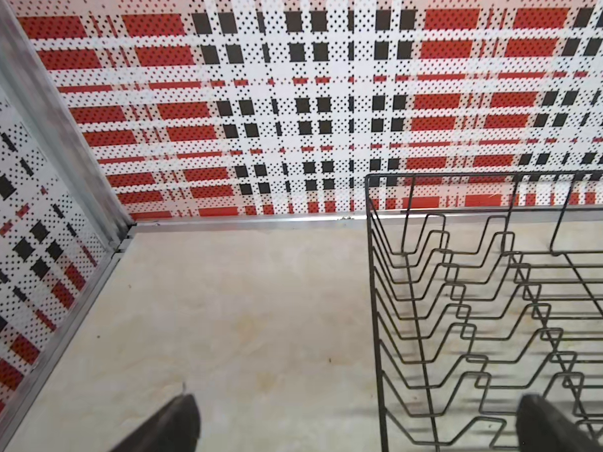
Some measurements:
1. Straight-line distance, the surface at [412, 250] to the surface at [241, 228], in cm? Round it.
approximately 28 cm
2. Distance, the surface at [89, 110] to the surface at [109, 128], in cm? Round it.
approximately 3 cm
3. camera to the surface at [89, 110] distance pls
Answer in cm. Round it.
approximately 51 cm
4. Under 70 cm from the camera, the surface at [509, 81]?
yes
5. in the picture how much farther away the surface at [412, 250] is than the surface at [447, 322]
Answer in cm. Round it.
approximately 9 cm
